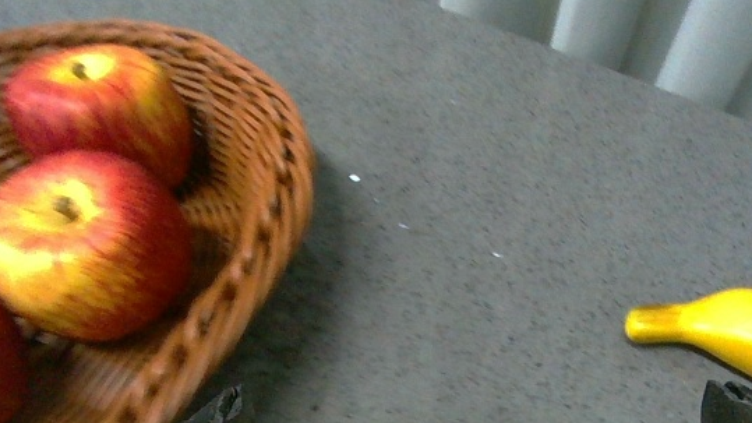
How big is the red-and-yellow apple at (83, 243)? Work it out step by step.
Physical size ≈ 7.3 cm
Edges: (13, 173), (156, 316)
Size in the image = sqrt((156 - 13)^2 + (316 - 173)^2) = 202 px
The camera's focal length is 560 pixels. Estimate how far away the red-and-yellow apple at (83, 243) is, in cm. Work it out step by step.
Distance from the camera = focal length * physical size / size in the image = 560 * 7.3 / 202 = 20.2 cm
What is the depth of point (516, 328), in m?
0.258
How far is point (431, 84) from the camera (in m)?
0.382
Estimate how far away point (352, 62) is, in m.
0.398
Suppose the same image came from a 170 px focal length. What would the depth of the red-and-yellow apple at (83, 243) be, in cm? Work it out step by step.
Distance from the camera = focal length * physical size / size in the image = 170 * 7.3 / 202 = 6.1 cm
